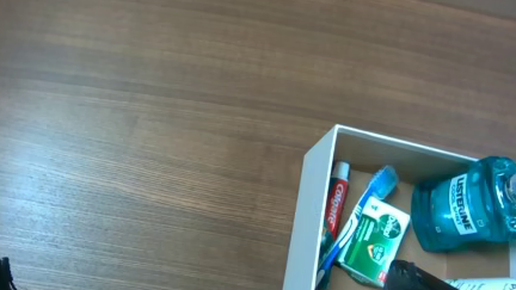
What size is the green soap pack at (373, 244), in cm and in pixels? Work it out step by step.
Actual size ≈ 9.1 cm
Endpoints: (356, 279), (392, 207)
Size in the image = sqrt((392 - 356)^2 + (279 - 207)^2) = 80 px
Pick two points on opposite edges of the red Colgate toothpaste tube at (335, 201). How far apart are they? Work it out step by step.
Actual size ≈ 9.7 cm
Endpoints: (330, 242), (342, 161)
Size in the image = sqrt((342 - 330)^2 + (242 - 161)^2) = 82 px
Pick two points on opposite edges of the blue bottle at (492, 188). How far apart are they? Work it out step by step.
Actual size ≈ 7.4 cm
Endpoints: (488, 158), (500, 241)
Size in the image = sqrt((500 - 488)^2 + (241 - 158)^2) = 84 px
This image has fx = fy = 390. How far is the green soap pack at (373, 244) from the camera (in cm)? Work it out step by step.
Distance = focal length * actual size / size in the image = 390 * 9.1 / 80 = 44.4 cm
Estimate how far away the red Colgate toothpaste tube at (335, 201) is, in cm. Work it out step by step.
Distance = focal length * actual size / size in the image = 390 * 9.7 / 82 = 46.1 cm
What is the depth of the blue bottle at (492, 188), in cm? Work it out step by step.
Distance = focal length * actual size / size in the image = 390 * 7.4 / 84 = 34.4 cm
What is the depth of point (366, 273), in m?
0.409
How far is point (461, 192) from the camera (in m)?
0.379
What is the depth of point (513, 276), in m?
0.349
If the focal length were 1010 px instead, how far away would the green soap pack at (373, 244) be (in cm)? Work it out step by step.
Distance = focal length * actual size / size in the image = 1010 * 9.1 / 80 = 114.9 cm
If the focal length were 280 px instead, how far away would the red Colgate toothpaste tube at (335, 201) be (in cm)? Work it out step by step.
Distance = focal length * actual size / size in the image = 280 * 9.7 / 82 = 33.1 cm
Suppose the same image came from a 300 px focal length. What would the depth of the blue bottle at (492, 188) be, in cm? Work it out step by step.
Distance = focal length * actual size / size in the image = 300 * 7.4 / 84 = 26.4 cm
